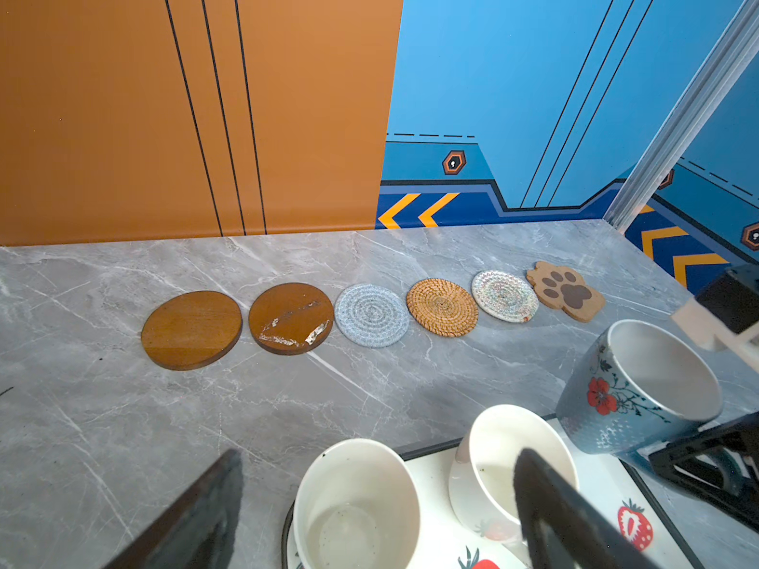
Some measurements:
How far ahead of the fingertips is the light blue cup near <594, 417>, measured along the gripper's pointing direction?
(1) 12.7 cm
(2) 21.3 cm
(1)

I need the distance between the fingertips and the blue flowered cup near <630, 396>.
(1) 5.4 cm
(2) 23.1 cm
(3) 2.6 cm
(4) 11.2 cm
(2)

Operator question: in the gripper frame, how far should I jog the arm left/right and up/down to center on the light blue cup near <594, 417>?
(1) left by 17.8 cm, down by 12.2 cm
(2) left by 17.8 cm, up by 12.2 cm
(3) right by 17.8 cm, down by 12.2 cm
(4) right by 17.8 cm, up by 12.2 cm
(3)

